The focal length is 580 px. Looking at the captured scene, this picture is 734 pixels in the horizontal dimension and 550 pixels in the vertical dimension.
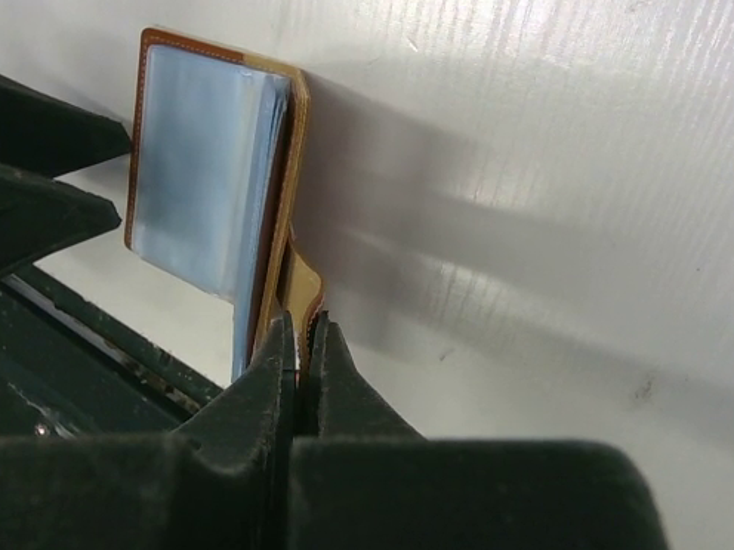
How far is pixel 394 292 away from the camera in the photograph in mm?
209

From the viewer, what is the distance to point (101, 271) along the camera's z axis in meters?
0.303

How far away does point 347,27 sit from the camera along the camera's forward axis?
7.70 inches

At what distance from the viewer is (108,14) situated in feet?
0.839

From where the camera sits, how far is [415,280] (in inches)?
8.03

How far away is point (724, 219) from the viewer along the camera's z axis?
0.501 feet

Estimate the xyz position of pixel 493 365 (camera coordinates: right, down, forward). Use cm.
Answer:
(4.2, 3.0, 19.6)

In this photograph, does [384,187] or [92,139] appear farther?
[92,139]

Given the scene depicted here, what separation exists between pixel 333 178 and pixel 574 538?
18.9 centimetres

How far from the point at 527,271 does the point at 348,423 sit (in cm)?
11.5

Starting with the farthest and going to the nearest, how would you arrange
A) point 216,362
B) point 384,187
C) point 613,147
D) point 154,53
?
point 216,362
point 154,53
point 384,187
point 613,147

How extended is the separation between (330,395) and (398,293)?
11.6 cm

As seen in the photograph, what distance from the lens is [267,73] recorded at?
20.8 cm

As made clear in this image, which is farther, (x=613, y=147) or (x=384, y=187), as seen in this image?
(x=384, y=187)

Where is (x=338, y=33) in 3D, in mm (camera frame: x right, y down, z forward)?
(-10, -84, 198)

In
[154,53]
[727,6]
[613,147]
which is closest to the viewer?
[727,6]

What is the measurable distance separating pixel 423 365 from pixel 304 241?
0.066 metres

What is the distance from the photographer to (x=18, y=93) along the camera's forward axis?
0.756 feet

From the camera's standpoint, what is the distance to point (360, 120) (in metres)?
0.201

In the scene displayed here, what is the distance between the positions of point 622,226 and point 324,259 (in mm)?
105

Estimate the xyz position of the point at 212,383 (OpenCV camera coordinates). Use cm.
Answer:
(-7.5, 5.2, 27.8)

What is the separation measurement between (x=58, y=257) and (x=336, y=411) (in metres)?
0.294
